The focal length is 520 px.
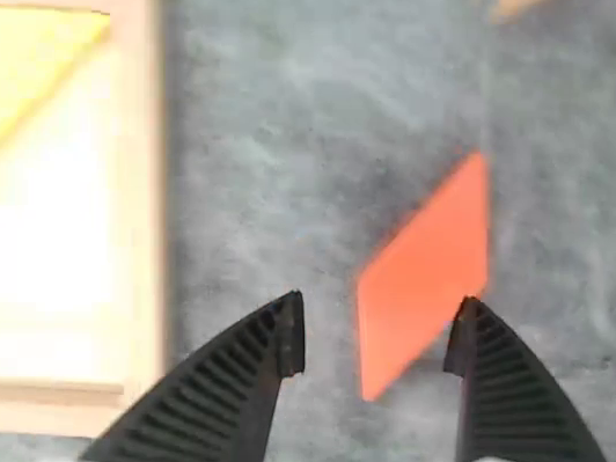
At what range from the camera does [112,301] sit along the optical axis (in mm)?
150

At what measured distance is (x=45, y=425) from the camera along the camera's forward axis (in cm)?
14.9

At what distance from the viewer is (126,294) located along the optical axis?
0.468ft

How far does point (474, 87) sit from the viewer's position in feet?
0.45

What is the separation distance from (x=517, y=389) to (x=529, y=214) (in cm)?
6.3

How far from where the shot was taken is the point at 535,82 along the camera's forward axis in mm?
135

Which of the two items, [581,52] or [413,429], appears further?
[413,429]

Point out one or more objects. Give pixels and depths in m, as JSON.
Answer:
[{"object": "orange parallelogram", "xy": [426, 264], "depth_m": 0.141}]

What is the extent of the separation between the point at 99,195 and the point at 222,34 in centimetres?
5.4

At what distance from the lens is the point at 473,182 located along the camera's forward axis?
0.14 meters

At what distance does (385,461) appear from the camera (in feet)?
0.52

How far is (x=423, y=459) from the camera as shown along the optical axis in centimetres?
15.7

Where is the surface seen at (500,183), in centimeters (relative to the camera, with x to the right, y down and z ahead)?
(5.2, -1.3, 14.1)

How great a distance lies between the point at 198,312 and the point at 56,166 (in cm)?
5.5

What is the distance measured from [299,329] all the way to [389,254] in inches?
1.47

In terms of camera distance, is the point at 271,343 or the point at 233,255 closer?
the point at 271,343

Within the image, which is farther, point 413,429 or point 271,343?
point 413,429

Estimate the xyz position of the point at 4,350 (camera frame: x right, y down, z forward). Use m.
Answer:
(-0.087, 0.034, 0.155)
